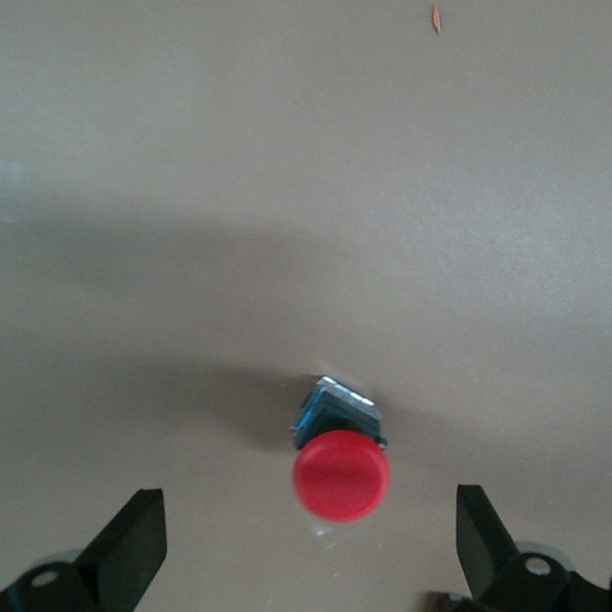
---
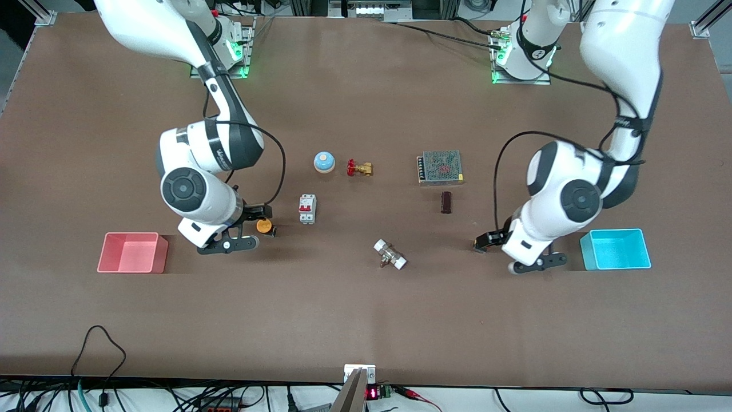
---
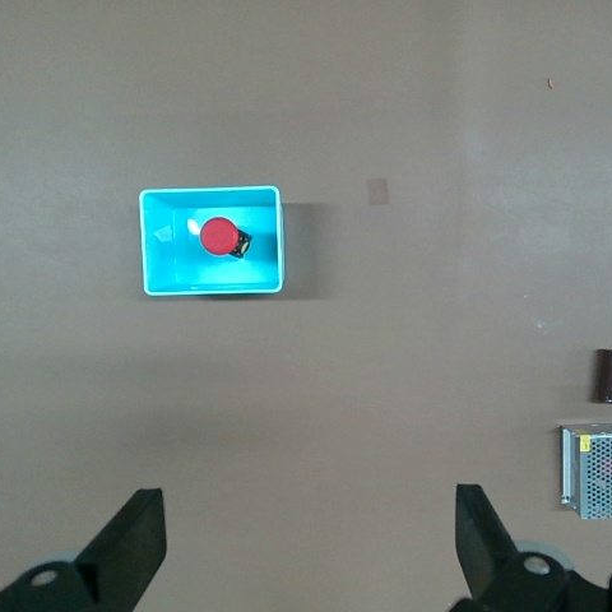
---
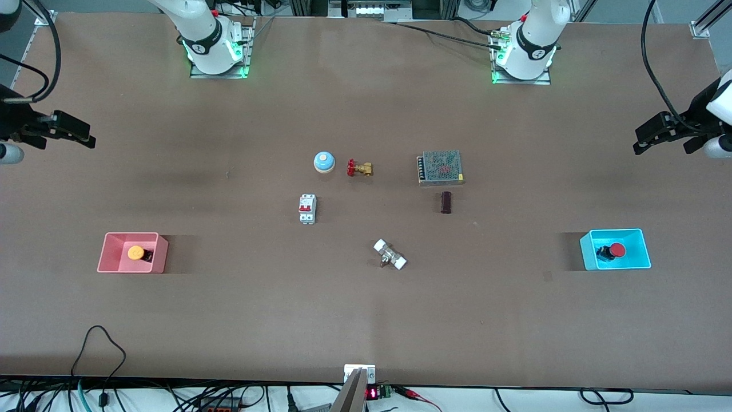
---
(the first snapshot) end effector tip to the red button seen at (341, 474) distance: 1.2 inches
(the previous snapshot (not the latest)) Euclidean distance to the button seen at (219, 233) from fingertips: 14.9 inches
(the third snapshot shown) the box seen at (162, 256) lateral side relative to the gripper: left
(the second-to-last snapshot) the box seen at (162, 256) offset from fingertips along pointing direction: 15.4 inches
